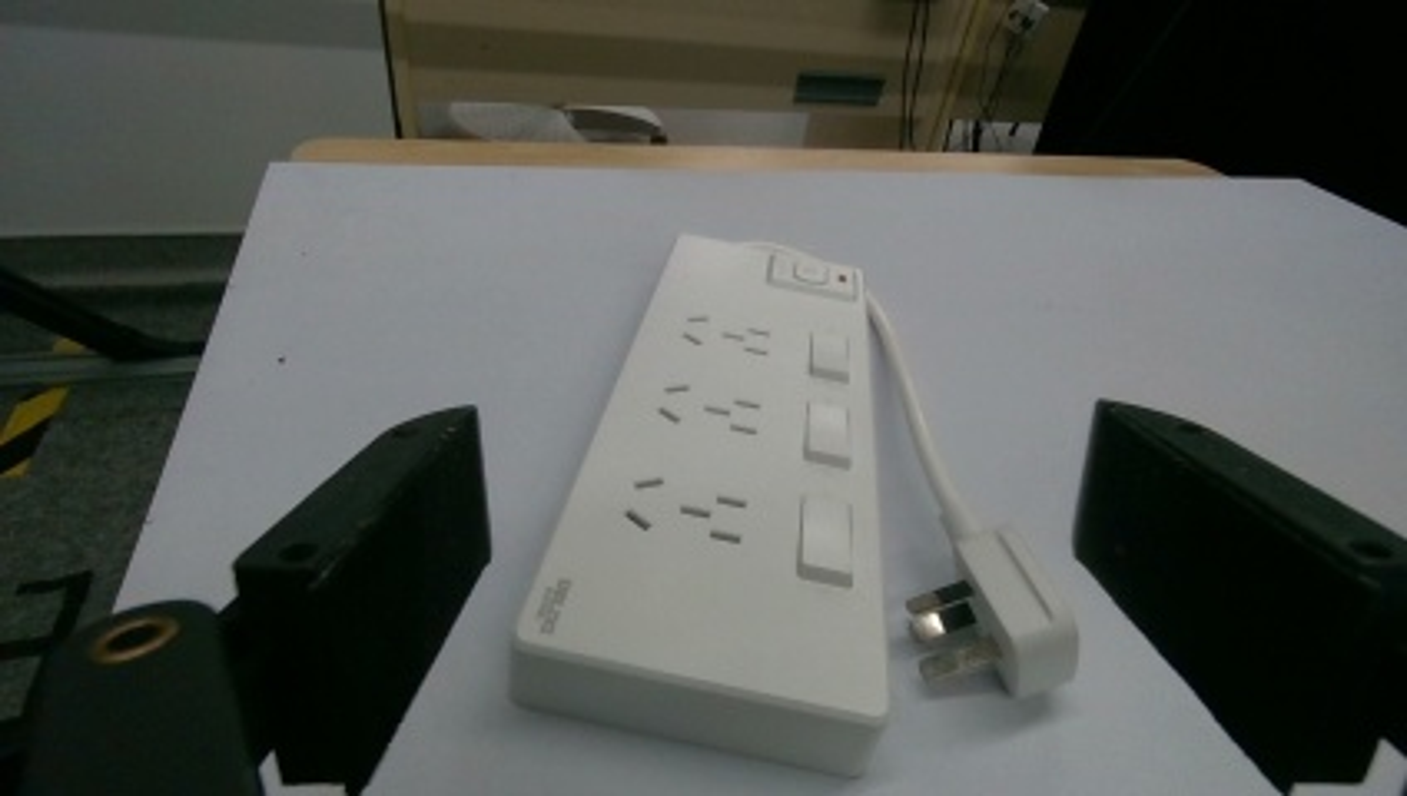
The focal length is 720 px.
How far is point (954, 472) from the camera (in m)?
0.26
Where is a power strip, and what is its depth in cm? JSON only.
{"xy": [701, 635], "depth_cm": 16.7}
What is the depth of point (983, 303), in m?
0.37
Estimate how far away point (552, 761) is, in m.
0.16
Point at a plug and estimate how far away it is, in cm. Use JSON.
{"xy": [1000, 618], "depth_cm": 17.6}
